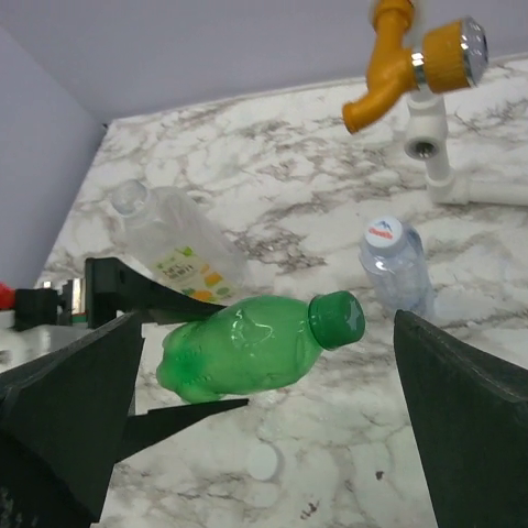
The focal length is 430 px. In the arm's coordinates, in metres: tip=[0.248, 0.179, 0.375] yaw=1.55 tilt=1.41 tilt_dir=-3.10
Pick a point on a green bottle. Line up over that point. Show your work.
Green bottle: pixel (263, 341)
Going straight down, the gripper lands at: (413, 450)
Gap right in the image: about -0.044 m
Gap up in the image: about 0.032 m
Image right, in the arm's axes = (cos(yaw), sin(yaw)) = (cos(1.55), sin(1.55)) = (0.021, 1.000)
Image up, in the arm's axes = (-sin(yaw), cos(yaw)) = (-1.000, 0.021)
Move = gap right * image right + gap up * image up = -0.044 * (0.021, 1.000) + 0.032 * (-1.000, 0.021) = (-0.033, -0.043) m
New position = tip + move = (0.248, 0.179) + (-0.033, -0.043) = (0.215, 0.136) m
Distance to move = sqrt((-0.033)^2 + (-0.043)^2) = 0.054 m
Already lined up (within 0.02 m)? 0.054 >= 0.02, so no
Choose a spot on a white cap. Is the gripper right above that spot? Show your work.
White cap: pixel (385, 230)
Going straight down, the gripper lands at: (413, 450)
Gap right in the image: about 0.026 m, ignoring height (the point only appears left of the landing spot because of the viewpoint)
Gap up in the image: about 0.146 m
Image right, in the arm's axes = (cos(yaw), sin(yaw)) = (cos(1.55), sin(1.55)) = (0.021, 1.000)
Image up, in the arm's axes = (-sin(yaw), cos(yaw)) = (-1.000, 0.021)
Move = gap right * image right + gap up * image up = 0.026 * (0.021, 1.000) + 0.146 * (-1.000, 0.021) = (-0.145, 0.029) m
New position = tip + move = (0.248, 0.179) + (-0.145, 0.029) = (0.103, 0.208) m
Distance to move = sqrt((-0.145)^2 + 0.029^2) = 0.148 m
Lined up (within 0.02 m)? 0.148 >= 0.02, so no
